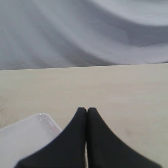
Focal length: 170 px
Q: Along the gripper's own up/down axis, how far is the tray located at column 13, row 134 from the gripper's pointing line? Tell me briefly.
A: About 18.8 centimetres down.
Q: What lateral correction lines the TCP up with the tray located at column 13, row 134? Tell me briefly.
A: About 15.6 centimetres left, I think.
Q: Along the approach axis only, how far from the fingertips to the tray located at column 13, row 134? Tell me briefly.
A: 22.7 centimetres from the fingertips.
